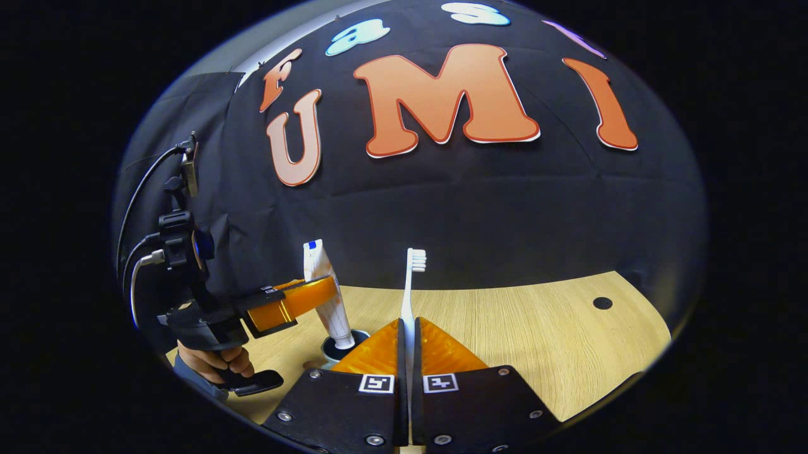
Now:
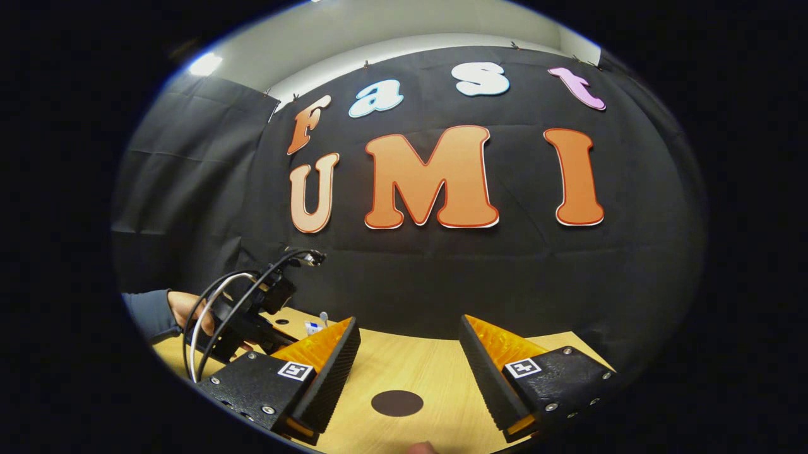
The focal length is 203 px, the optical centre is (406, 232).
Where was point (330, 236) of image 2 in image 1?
[326, 181]
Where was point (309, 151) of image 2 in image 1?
[284, 99]
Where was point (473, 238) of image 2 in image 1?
[511, 157]
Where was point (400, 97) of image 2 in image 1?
[386, 29]
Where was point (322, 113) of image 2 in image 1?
[294, 64]
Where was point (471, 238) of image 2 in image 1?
[509, 156]
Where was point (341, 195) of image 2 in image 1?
[330, 131]
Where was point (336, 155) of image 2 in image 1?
[316, 91]
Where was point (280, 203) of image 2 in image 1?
[262, 164]
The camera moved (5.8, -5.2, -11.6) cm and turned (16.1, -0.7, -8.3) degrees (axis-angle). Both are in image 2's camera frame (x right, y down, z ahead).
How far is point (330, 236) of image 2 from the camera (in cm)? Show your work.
Same point in image 1: (326, 181)
Lens distortion: too large to triangulate
Depth ≈ 63.0 cm
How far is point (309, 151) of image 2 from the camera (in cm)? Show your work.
Same point in image 1: (284, 99)
Lens distortion: too large to triangulate
Depth ≈ 68.7 cm
